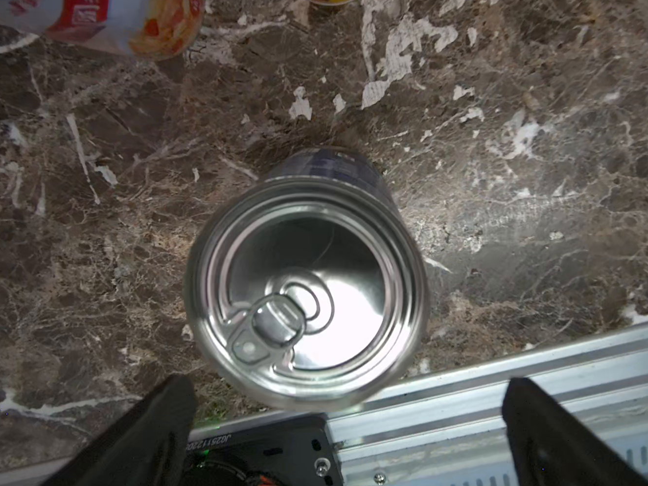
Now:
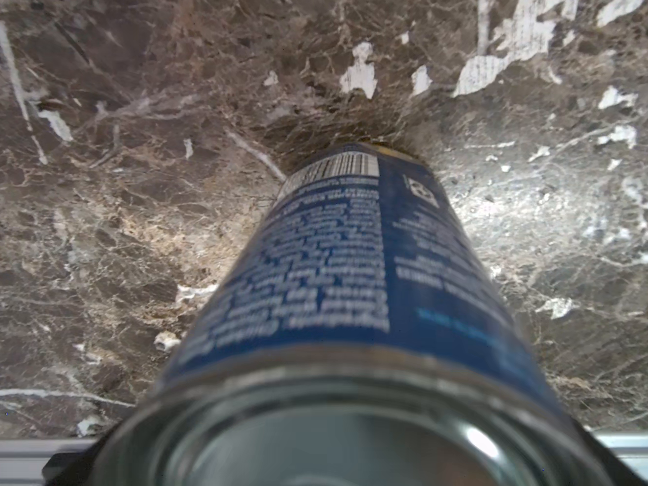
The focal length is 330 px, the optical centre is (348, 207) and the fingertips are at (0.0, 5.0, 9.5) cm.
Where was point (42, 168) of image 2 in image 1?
[96, 207]
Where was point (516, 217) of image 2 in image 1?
[424, 181]
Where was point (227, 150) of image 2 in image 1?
[222, 171]
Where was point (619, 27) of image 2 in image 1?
[449, 50]
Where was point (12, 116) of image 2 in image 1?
[77, 174]
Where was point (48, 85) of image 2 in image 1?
[101, 149]
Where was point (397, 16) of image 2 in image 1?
[316, 68]
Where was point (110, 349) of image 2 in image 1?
[148, 347]
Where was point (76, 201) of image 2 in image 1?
[120, 228]
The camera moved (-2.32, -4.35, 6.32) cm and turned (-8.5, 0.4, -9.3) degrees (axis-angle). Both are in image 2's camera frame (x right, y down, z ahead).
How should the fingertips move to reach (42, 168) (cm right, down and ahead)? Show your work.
Same point in image 1: (96, 207)
Lens distortion: small
Without the rotation = (96, 207) rotated by (8.5, -0.4, 9.3) degrees = (95, 115)
Shift in x = 95 - 42 = 53 px
Pixels from centre = 95 - 348 = -253 px
Depth = (focal length × move right - pixels from centre × move ahead) / shift = (330 × (-2.32) - (-253) × 6.32) / 53 = (-765.6 - (-1598.96)) / 53 = 833.36 / 53 = 15.7 cm
Right of the camera = (x - centre x) × depth / focal length = (42 - 348) × 15.7 / 330 = -14.6 cm
Down from the camera = (y - centre y) × depth / focal length = (168 - 207) × 15.7 / 330 = -1.9 cm
Offset = (right, down, depth) - fingertips = (-14.6, -1.9, 15.7) - (0.0, 5.0, 9.5) = (-14.6, -6.9, 6.2) cm
Between the fingers? no
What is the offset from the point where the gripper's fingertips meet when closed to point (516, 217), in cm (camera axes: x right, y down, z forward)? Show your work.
Same point in image 1: (424, 181)
Lens distortion: small
Without the rotation = (424, 181) rotated by (8.5, -0.4, 9.3) degrees = (430, 144)
Shift in x = 430 - 516 = -86 px
Pixels from centre = 430 - 348 = 82 px
Depth = (focal length × move right - pixels from centre × move ahead) / shift = (330 × (-2.32) - 82 × 6.32) / (-86) = (-765.6 - 518.24) / (-86) = -1283.84 / (-86) = 14.9 cm
Right of the camera = (x - centre x) × depth / focal length = (516 - 348) × 14.9 / 330 = 7.6 cm
Down from the camera = (y - centre y) × depth / focal length = (217 - 207) × 14.9 / 330 = 0.5 cm
Offset = (right, down, depth) - fingertips = (7.6, 0.5, 14.9) - (0.0, 5.0, 9.5) = (7.6, -4.5, 5.4) cm
Between the fingers? no
